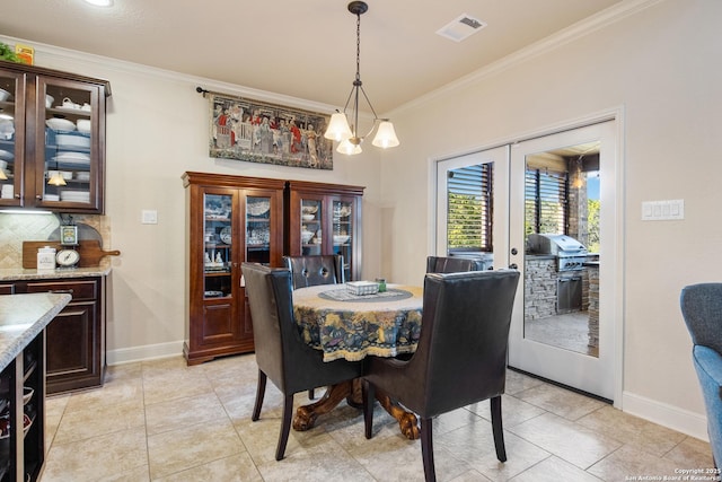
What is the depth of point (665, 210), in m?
2.238
